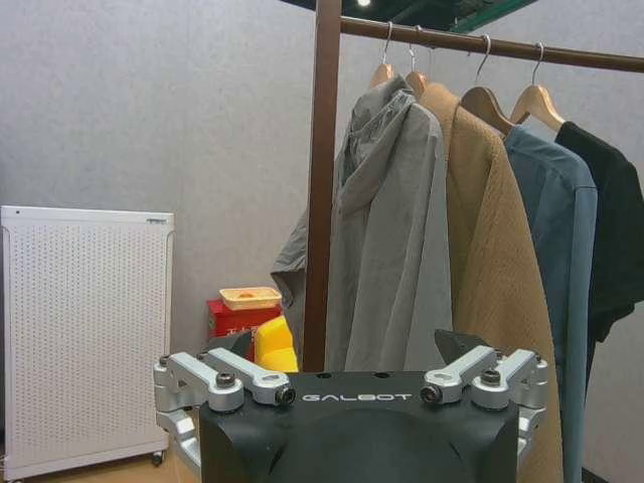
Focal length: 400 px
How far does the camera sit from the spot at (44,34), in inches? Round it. 65 in.
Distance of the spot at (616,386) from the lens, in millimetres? 1629 mm.
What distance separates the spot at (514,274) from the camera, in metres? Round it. 0.42 m.
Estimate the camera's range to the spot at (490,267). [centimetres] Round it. 43 cm.
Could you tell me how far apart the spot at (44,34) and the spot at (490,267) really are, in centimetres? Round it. 204 cm.
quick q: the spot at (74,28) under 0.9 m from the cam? No.
